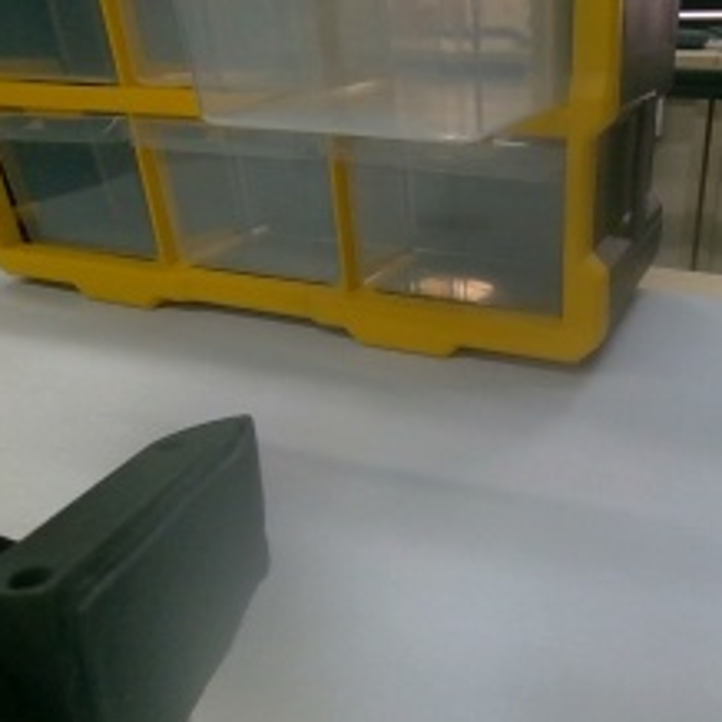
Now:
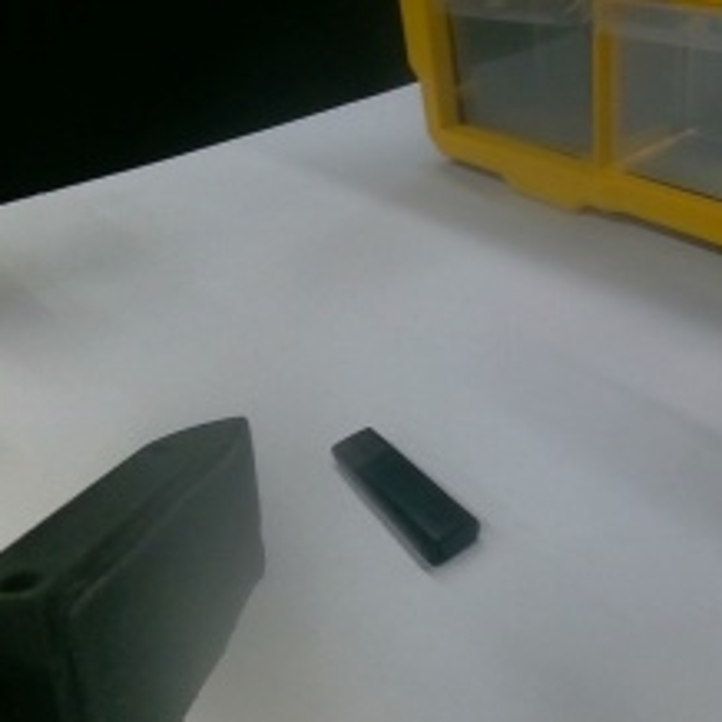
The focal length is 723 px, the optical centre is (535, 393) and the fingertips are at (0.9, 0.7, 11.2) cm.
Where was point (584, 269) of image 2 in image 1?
[160, 350]
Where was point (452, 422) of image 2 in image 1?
[13, 485]
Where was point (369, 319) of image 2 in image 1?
out of view
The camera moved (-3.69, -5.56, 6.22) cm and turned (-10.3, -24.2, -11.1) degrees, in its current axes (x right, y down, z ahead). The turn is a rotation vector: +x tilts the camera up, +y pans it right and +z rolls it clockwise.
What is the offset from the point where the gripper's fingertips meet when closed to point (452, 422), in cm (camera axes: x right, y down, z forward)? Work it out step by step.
Match in image 1: (13, 485)
Lens distortion: small
With the camera's turn undone = (13, 485) rotated by (10.3, 24.2, 11.1) degrees = (389, 291)
Disparity in y = 291 - 422 = -131 px
Pixels from centre = 291 - 393 = -102 px
Depth = (focal length * move down - pixels from centre * move ahead) / disparity = (723 * (-5.56) - (-102) * 6.22) / (-131) = (-4019.88 - (-634.44)) / (-131) = -3385.44 / (-131) = 25.8 cm
Right of the camera = (x - centre x) * depth / focal length = (452 - 535) * 25.8 / 723 = -3.0 cm
Down from the camera = (y - centre y) * depth / focal length = (422 - 393) * 25.8 / 723 = 1.0 cm
Offset = (right, down, depth) - fingertips = (-3.0, 1.0, 25.8) - (0.9, 0.7, 11.2) = (-3.9, 0.3, 14.6) cm
If I closed now, would that point be between the fingertips? no
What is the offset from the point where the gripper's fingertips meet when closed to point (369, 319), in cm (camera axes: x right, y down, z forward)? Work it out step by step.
Match in image 1: out of view, so can't triangulate
Depth ~ 31.8 cm
Right of the camera = (x - centre x) * depth / focal length = (369 - 535) * 31.8 / 723 = -7.3 cm
Down from the camera = (y - centre y) * depth / focal length = (319 - 393) * 31.8 / 723 = -3.3 cm
Offset = (right, down, depth) - fingertips = (-7.3, -3.3, 31.8) - (0.9, 0.7, 11.2) = (-8.2, -4.0, 20.6) cm
If I closed now, would that point be between the fingertips? no
